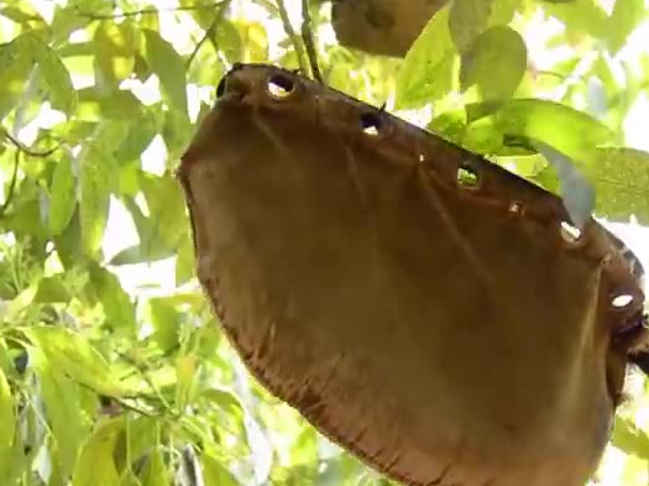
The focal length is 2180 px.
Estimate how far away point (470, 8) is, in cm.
166.9
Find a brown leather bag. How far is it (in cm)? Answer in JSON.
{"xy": [409, 293], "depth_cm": 165.4}
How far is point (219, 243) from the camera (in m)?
1.625
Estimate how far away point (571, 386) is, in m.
1.702
